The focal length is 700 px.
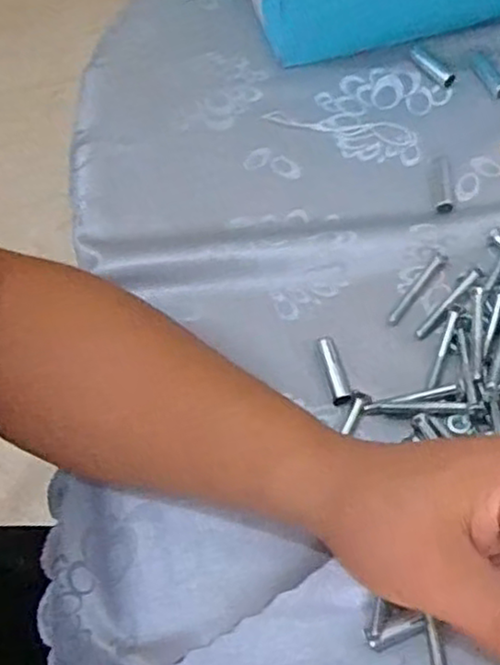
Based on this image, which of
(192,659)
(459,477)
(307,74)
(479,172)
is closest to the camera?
(459,477)

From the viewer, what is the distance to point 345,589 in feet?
1.083

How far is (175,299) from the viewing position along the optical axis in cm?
43.1

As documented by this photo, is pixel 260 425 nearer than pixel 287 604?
Yes

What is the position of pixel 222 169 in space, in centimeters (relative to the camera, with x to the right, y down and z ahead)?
(-1.7, -11.0, 48.6)

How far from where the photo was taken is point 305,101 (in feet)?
1.656

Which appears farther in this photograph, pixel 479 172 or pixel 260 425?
pixel 479 172

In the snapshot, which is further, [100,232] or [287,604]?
[100,232]

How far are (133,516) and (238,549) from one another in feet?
0.195

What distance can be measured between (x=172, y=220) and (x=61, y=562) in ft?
0.720

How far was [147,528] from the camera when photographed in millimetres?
368

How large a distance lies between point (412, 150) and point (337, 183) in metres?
0.057

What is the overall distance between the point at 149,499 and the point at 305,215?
202 millimetres

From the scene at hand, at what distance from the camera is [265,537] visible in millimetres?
355

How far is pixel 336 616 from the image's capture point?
12.88 inches

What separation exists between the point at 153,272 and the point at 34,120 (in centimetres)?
134.6

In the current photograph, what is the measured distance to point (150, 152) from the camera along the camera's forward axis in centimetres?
50.2

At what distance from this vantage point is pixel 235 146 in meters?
0.494

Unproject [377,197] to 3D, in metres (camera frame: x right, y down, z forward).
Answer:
(0.083, -0.087, 0.450)

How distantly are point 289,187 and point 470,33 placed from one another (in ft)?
0.619

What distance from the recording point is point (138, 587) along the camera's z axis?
0.355 m

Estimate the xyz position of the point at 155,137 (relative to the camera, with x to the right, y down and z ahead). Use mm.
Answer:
(-64, -135, 507)

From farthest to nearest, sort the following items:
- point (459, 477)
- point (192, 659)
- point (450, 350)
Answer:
point (450, 350) → point (192, 659) → point (459, 477)
